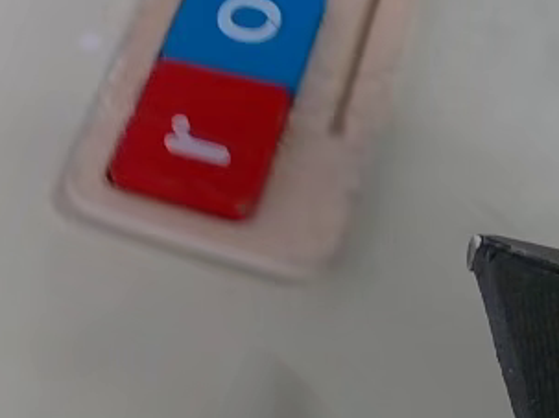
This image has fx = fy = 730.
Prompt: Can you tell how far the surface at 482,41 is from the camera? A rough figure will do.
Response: Approx. 17 cm.

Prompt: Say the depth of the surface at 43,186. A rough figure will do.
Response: Approx. 14 cm.

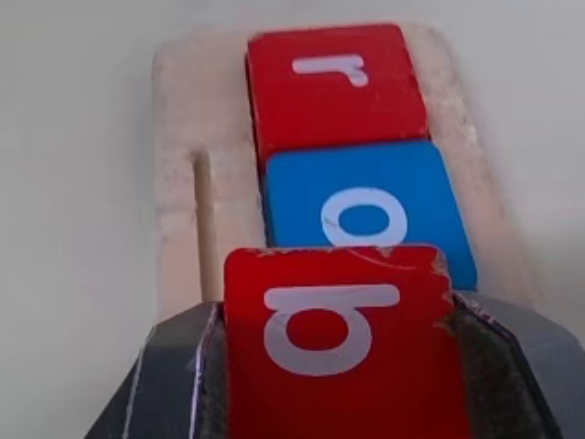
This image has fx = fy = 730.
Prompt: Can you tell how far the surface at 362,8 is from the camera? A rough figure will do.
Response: Approx. 16 cm.

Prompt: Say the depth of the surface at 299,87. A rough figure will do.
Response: Approx. 14 cm.

